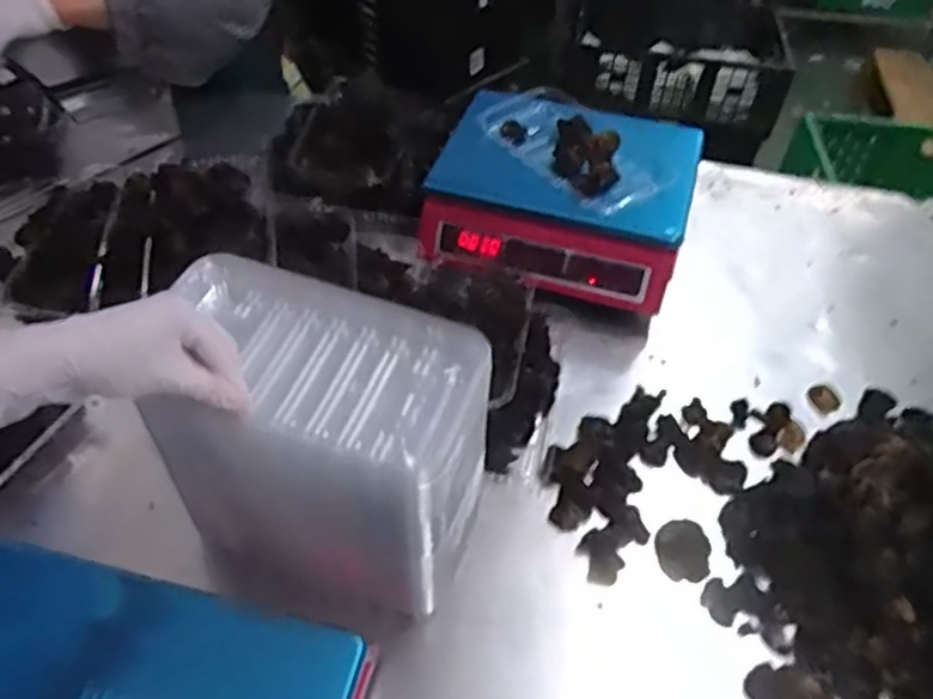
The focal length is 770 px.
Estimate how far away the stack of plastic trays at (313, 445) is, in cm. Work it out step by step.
Endpoints: (136, 403), (474, 507)
Real size ≈ 28.2 cm
Size in pixels = √((474 − 136)² + (507 − 403)²) = 354 px
Depth = focal length × real size / size in pixels = 770 × 28.2 / 354 = 61.3 cm
